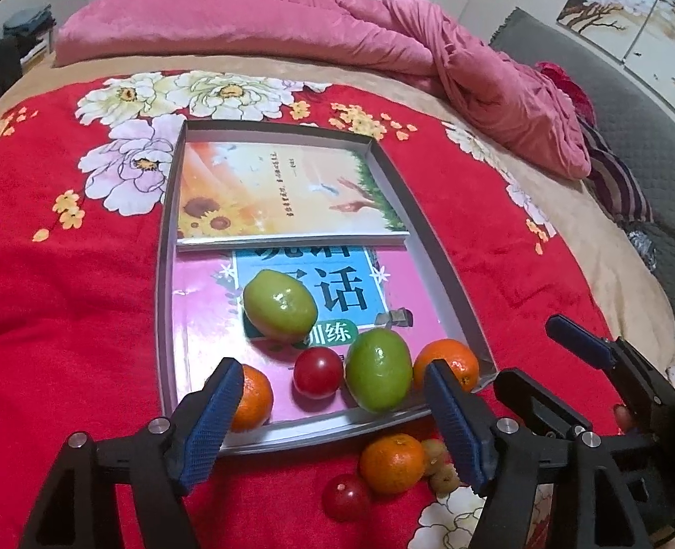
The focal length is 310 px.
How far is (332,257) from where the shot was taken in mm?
256

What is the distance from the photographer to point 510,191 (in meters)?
0.433

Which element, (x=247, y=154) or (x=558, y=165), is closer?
(x=247, y=154)

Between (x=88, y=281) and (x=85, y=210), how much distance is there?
0.232ft

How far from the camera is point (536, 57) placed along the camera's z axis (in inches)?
48.54

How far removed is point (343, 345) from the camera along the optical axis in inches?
8.41

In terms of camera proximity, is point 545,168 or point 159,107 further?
point 545,168

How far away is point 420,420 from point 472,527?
0.103 metres

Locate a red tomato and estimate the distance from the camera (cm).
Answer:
[318, 372], 17.0 cm

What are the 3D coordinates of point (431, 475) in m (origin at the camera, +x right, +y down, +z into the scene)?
(0.067, 0.142, 0.178)

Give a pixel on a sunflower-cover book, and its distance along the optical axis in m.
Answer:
(288,199), 0.269 m

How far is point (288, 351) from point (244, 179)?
16.4cm

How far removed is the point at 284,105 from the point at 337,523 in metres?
0.452

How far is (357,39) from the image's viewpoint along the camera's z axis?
0.552 metres

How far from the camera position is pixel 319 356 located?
0.571 feet

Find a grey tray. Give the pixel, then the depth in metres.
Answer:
[448,279], 0.258 metres

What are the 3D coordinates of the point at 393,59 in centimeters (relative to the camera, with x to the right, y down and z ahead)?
(13.6, -52.3, 60.9)

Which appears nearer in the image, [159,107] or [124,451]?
[124,451]

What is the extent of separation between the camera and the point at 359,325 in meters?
0.228

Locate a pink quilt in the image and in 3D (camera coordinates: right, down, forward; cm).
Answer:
(293,29), at (-9.2, -52.0, 49.7)

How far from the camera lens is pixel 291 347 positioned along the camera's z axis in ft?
0.657

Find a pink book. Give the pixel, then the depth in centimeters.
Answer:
(213,289), 20.5 centimeters
